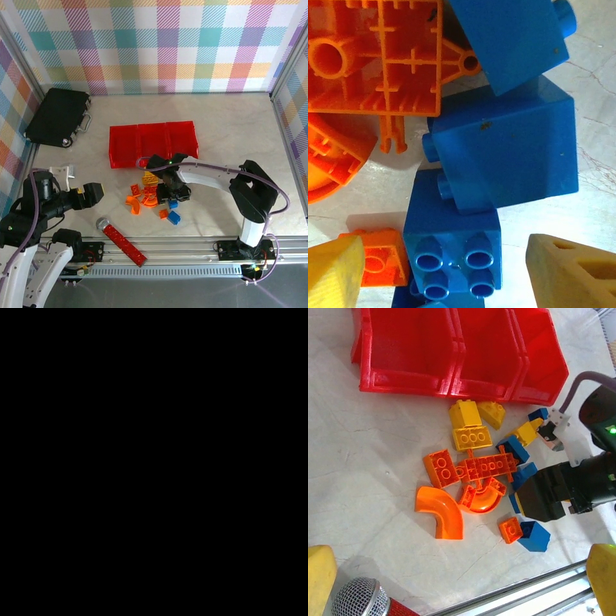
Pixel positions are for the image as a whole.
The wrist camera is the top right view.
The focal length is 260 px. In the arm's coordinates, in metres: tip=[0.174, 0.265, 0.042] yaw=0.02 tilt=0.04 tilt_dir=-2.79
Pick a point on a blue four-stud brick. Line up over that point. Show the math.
Blue four-stud brick: at (453, 255)
Where the gripper would land: (444, 249)
Error right in the image ≈ 0.003 m
Error up in the image ≈ 0.005 m, after correcting for the viewing angle (in raw pixels, the point is below the landing spot)
Image right, in the arm's axes = (cos(yaw), sin(yaw)) = (cos(0.02), sin(0.02)) = (1.000, 0.020)
Image up, in the arm's axes = (-sin(yaw), cos(yaw)) = (-0.020, 1.000)
Move = error right * image right + error up * image up = 0.003 * (1.000, 0.020) + 0.005 * (-0.020, 1.000) = (0.003, 0.005) m
Goal = tip + move = (0.174, 0.265) + (0.003, 0.005) = (0.177, 0.270) m
Length of the move = sqrt(0.003^2 + 0.005^2) = 0.006 m
Lined up before moving (within 0.02 m)? 0.006 < 0.02, so yes
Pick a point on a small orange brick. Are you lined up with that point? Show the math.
Small orange brick: at (384, 255)
Where the gripper would land: (444, 249)
Error right in the image ≈ -0.032 m
Error up in the image ≈ -0.031 m
Image right, in the arm's axes = (cos(yaw), sin(yaw)) = (cos(0.02), sin(0.02)) = (1.000, 0.020)
Image up, in the arm's axes = (-sin(yaw), cos(yaw)) = (-0.020, 1.000)
Move = error right * image right + error up * image up = -0.032 * (1.000, 0.020) + (-0.031) * (-0.020, 1.000) = (-0.031, -0.032) m
Goal = tip + move = (0.174, 0.265) + (-0.031, -0.032) = (0.143, 0.233) m
Length of the move = sqrt((-0.031)^2 + (-0.032)^2) = 0.045 m
Lined up (within 0.02 m)? 0.045 >= 0.02, so no
